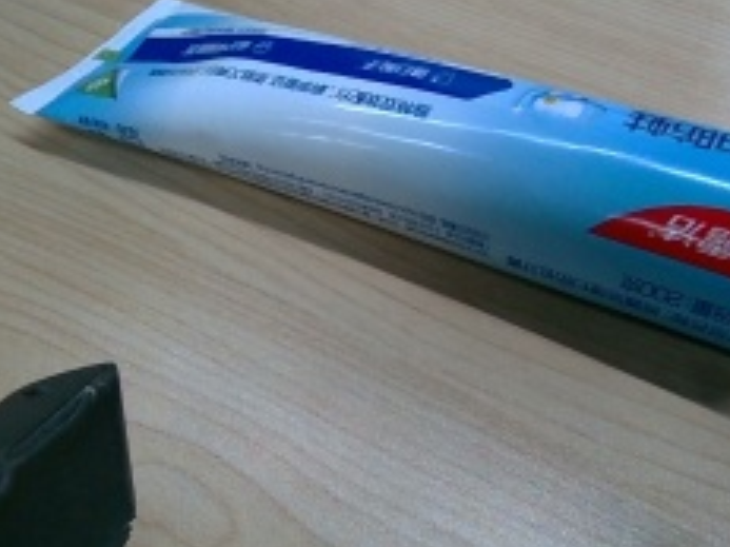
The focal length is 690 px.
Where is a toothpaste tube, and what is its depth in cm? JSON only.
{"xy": [478, 169], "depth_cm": 13.0}
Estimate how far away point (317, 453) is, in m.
0.13
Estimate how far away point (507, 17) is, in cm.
20.6
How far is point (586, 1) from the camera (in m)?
0.21
